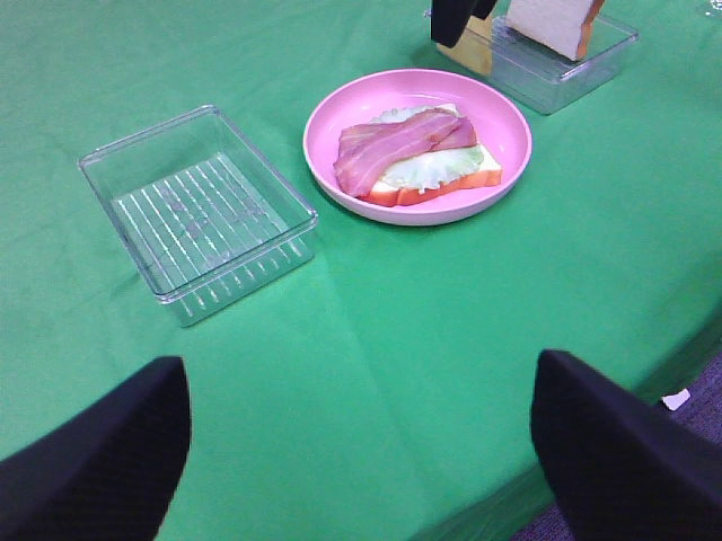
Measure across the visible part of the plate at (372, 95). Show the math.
Actual size ≈ 20.5 cm
Opposite edges: (304, 147), (530, 147)
Size in the image = 530 − 304 = 226 px
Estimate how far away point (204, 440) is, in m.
0.366
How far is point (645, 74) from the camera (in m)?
0.617
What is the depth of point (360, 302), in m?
0.432
